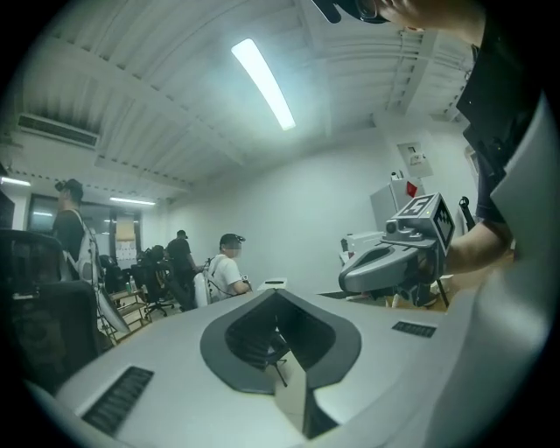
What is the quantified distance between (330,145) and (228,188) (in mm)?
2256

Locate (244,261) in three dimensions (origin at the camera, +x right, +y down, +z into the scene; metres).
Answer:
(-0.620, 0.831, 2.496)

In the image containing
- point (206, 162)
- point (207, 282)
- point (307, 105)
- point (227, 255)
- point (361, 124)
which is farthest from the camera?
point (206, 162)

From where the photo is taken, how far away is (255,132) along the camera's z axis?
2072mm

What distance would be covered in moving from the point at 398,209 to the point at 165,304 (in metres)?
4.257

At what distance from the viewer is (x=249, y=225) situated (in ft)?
8.295

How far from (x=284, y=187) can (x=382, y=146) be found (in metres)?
1.929

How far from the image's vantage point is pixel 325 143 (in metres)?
2.150

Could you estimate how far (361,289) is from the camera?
0.110m

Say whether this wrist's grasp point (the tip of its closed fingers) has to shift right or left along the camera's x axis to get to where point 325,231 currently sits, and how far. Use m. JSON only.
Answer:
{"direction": "right", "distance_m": 0.771}

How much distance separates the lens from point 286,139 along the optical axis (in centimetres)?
235.0

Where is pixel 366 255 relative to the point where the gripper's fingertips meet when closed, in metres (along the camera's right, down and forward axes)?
(0.116, -0.002, 0.048)

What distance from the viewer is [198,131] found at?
152.6cm

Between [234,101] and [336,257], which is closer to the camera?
[234,101]

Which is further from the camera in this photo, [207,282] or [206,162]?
[206,162]

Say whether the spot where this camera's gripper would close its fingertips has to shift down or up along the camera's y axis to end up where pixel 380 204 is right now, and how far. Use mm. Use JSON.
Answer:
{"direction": "up", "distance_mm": 252}

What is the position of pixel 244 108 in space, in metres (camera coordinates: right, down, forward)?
(-0.452, -1.593, 1.549)

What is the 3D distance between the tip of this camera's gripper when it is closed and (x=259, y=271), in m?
2.459

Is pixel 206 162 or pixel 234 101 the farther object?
pixel 206 162

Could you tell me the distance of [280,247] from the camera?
226.6 centimetres

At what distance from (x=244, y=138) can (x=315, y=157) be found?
1.332m

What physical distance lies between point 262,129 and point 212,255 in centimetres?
280.6

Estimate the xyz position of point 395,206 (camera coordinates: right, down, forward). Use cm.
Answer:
(134.2, -14.7, 117.3)

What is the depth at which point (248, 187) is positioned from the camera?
2.627 m

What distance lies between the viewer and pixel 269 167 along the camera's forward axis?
2.506m

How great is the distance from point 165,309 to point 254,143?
12.407ft

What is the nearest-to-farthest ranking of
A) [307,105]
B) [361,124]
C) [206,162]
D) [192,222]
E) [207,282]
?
[207,282], [307,105], [361,124], [206,162], [192,222]
